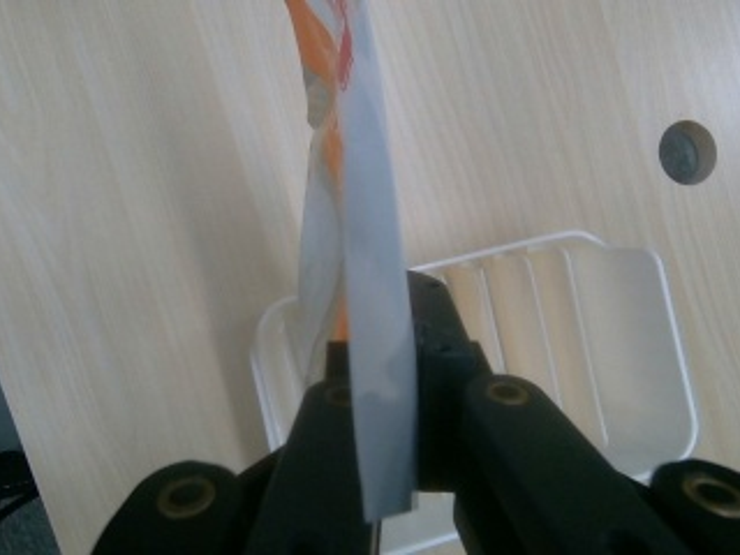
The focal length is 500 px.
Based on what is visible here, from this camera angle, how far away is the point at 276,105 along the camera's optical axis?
1.122 feet

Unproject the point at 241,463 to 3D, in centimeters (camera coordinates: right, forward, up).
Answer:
(-8.7, 33.7, -12.6)

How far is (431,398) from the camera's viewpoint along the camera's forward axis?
80 millimetres

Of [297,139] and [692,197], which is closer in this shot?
[297,139]

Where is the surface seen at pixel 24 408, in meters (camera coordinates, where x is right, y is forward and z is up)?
(-0.224, 0.315, -0.085)

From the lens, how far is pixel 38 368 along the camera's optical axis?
31.6cm

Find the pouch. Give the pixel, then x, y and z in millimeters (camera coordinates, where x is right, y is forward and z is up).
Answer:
(361, 230), at (-1, 74, 7)

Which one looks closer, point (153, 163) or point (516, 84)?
point (153, 163)

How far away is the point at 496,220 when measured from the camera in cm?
36.9

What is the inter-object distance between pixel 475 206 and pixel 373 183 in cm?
30.3

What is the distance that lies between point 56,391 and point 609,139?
0.429 meters

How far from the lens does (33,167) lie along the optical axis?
1.035 feet

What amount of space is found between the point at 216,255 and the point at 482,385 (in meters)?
0.288

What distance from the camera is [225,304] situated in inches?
13.23

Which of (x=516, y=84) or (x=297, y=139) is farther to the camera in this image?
(x=516, y=84)

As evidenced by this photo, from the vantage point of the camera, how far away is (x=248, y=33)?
339mm

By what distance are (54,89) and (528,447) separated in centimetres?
37.0

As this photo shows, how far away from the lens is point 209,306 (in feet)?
1.097
